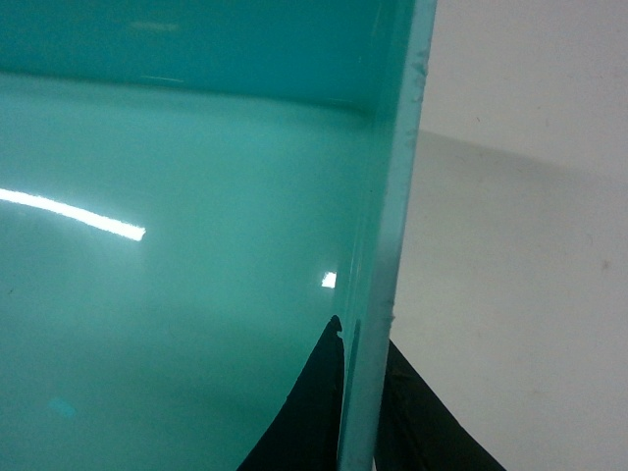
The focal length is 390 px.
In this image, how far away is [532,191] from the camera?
165 mm

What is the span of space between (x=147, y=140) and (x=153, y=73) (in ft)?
0.104

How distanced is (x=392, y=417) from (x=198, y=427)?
10.5cm

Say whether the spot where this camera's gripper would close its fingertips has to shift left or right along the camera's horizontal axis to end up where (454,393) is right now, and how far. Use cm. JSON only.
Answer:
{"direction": "right", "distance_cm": 4.1}

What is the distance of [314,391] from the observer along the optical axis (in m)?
0.074

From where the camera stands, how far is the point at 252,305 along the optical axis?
15.7 centimetres

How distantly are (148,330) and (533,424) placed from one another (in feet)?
0.497

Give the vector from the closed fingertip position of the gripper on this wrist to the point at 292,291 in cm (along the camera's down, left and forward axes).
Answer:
(-0.4, 2.0, 5.6)

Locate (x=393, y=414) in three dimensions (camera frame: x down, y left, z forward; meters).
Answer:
(0.033, -0.014, 0.075)

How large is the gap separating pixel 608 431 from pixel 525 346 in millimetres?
40

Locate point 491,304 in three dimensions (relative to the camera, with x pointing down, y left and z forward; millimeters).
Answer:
(24, -67, 153)

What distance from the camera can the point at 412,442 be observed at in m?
0.067

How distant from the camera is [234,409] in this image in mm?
151

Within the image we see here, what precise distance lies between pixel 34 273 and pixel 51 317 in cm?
2.1

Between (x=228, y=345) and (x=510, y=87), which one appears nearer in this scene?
(x=228, y=345)

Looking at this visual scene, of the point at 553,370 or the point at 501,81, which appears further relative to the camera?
the point at 501,81

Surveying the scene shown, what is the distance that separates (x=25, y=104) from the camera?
18.2 centimetres

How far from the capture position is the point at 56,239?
0.168 metres

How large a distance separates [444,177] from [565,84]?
0.074 metres

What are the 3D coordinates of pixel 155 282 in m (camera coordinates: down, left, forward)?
(0.016, 0.068, 0.161)

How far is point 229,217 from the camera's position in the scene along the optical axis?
6.46 inches

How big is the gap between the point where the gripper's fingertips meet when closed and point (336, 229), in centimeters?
6.6

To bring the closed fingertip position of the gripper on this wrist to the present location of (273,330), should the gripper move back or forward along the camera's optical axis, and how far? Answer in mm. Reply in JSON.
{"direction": "forward", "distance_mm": 53}

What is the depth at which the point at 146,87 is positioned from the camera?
0.179 metres
